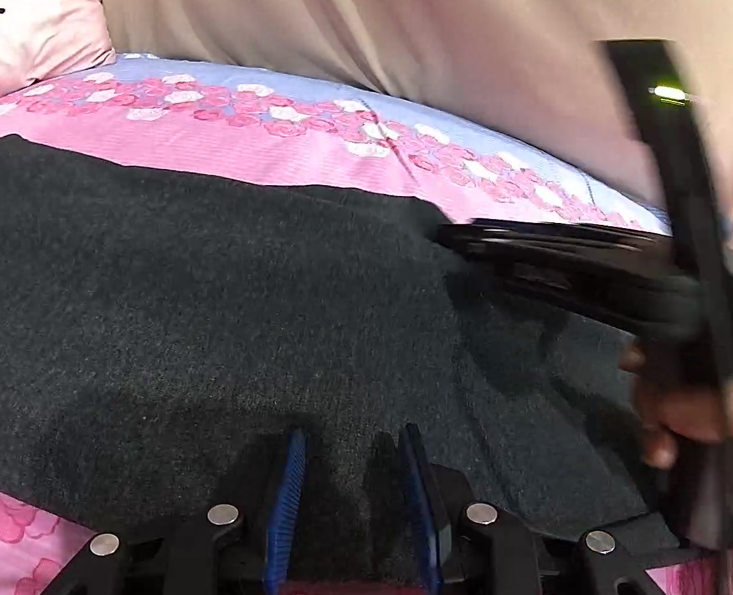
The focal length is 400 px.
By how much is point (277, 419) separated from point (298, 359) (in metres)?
0.03

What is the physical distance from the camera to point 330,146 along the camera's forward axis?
313mm

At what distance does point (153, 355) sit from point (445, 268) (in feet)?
0.47

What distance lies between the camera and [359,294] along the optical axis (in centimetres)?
17.3

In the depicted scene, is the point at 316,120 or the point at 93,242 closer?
the point at 93,242

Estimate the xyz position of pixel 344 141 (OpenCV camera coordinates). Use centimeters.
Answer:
(-1.8, -13.8, 33.1)

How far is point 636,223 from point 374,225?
0.47 metres

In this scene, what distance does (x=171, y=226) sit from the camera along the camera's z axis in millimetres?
161

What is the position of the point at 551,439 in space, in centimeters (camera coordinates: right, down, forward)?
(8.4, 6.2, 15.6)

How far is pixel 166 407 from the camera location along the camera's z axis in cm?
11.1

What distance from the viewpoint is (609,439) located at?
165 mm

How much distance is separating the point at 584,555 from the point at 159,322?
0.15m

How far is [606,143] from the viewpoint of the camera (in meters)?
0.45

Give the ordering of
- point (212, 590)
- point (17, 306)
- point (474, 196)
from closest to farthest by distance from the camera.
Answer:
point (212, 590), point (17, 306), point (474, 196)

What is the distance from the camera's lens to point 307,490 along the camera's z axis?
0.11 meters

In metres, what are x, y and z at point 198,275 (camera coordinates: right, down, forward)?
(-0.067, -0.010, 0.150)

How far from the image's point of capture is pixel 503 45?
0.37 m

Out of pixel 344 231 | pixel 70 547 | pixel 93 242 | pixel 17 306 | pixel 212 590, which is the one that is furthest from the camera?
pixel 344 231

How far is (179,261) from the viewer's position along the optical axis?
0.15 meters

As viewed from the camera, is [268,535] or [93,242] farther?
[93,242]

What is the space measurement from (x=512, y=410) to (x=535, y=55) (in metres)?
0.41

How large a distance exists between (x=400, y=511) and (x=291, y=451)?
0.05 metres

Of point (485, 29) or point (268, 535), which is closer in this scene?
point (268, 535)
